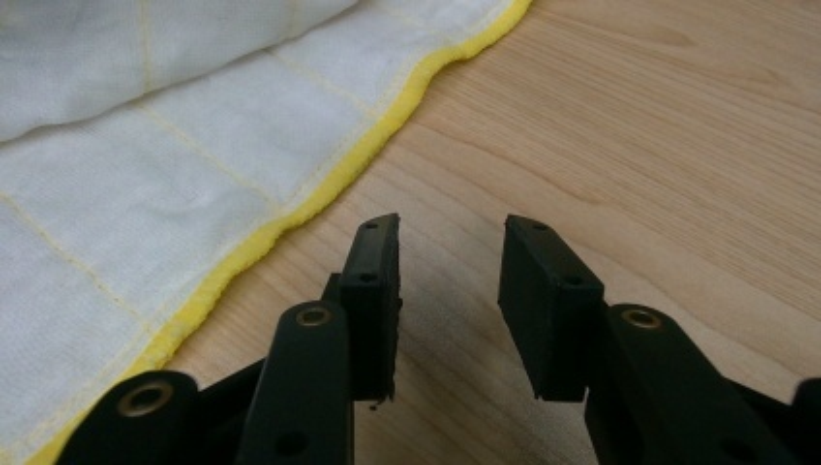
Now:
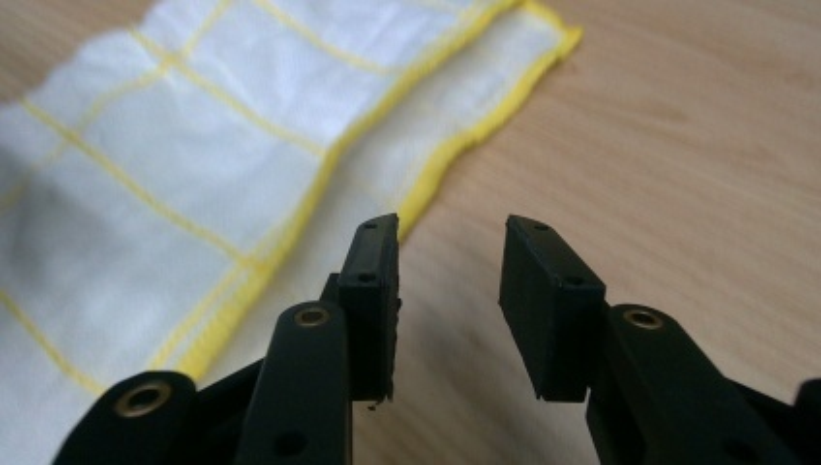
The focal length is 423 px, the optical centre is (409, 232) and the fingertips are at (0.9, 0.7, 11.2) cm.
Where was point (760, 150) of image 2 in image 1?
[770, 73]
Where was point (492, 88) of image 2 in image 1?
[486, 6]
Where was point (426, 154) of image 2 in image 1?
[413, 63]
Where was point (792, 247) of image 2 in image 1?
[804, 169]
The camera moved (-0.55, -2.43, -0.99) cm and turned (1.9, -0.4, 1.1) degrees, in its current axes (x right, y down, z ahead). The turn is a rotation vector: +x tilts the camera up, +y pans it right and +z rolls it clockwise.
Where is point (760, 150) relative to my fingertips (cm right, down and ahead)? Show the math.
In image 1: (770, 73)
Lens distortion: small
With the camera's turn undone = (770, 73) rotated by (-1.9, 0.4, -1.1) degrees = (768, 81)
Parallax in y = 81 - 150 = -69 px
Pixels from centre = 81 - 232 = -151 px
Depth = (focal length * move down - pixels from centre * move ahead) / parallax = (423 * (-2.43) - (-151) * (-0.99)) / (-69) = (-1027.89 - 149.49) / (-69) = -1177.38 / (-69) = 17.1 cm
Right of the camera = (x - centre x) * depth / focal length = (760 - 409) * 17.1 / 423 = 14.2 cm
Down from the camera = (y - centre y) * depth / focal length = (150 - 232) * 17.1 / 423 = -3.3 cm
Offset = (right, down, depth) - fingertips = (14.2, -3.3, 17.1) - (0.9, 0.7, 11.2) = (13.3, -4.0, 5.9) cm
Would the fingertips close on that exact spot? no
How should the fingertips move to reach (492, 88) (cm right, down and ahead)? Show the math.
In image 1: (486, 6)
Lens distortion: small
With the camera's turn undone = (486, 6) rotated by (-1.9, 0.4, -1.1) degrees = (484, 22)
Parallax in y = 22 - 88 = -66 px
Pixels from centre = 22 - 232 = -210 px
Depth = (focal length * move down - pixels from centre * move ahead) / parallax = (423 * (-2.43) - (-210) * (-0.99)) / (-66) = (-1027.89 - 207.9) / (-66) = -1235.79 / (-66) = 18.7 cm
Right of the camera = (x - centre x) * depth / focal length = (492 - 409) * 18.7 / 423 = 3.7 cm
Down from the camera = (y - centre y) * depth / focal length = (88 - 232) * 18.7 / 423 = -6.4 cm
Offset = (right, down, depth) - fingertips = (3.7, -6.4, 18.7) - (0.9, 0.7, 11.2) = (2.8, -7.1, 7.5) cm
Would the fingertips close on that exact spot? no
